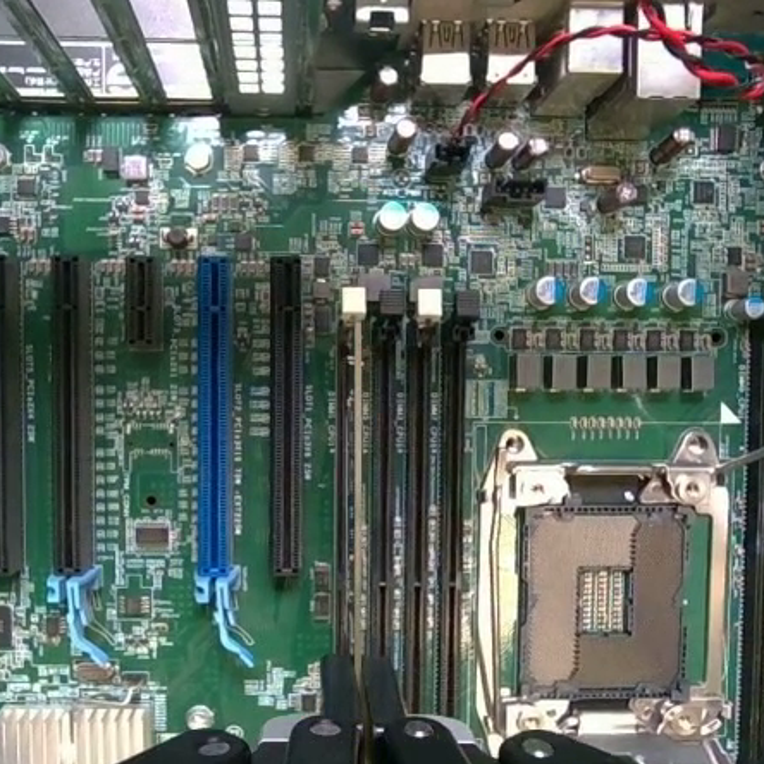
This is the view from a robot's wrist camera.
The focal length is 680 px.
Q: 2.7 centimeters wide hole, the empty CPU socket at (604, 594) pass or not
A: no
